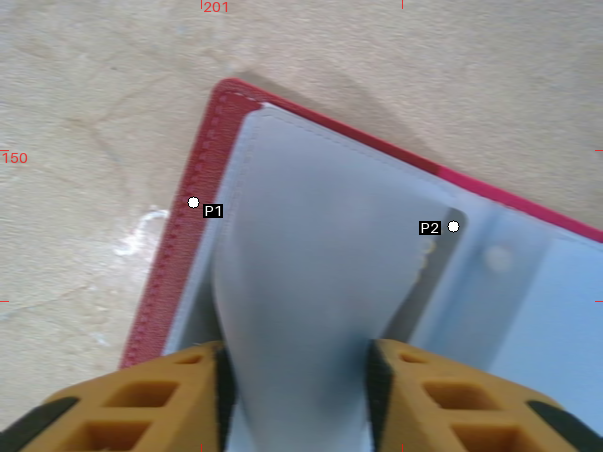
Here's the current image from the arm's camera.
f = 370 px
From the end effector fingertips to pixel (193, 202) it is 4.9 cm.
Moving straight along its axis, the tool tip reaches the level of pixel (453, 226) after 1.2 cm.
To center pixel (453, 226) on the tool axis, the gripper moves 3.7 cm right and 3.2 cm up.
